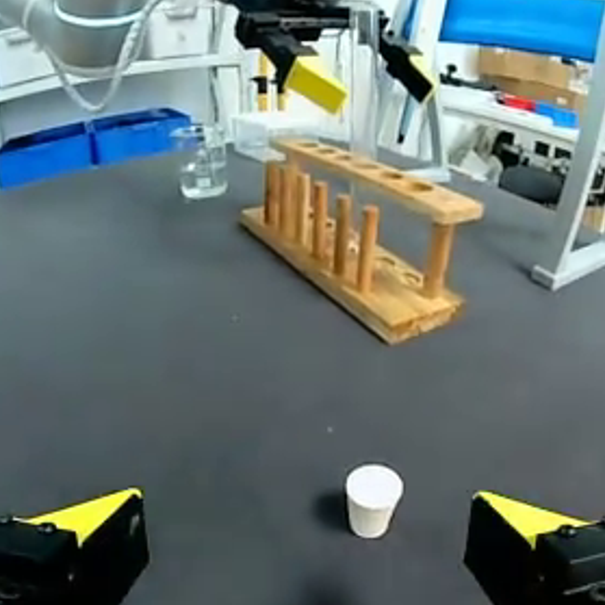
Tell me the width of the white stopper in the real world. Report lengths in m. 0.020
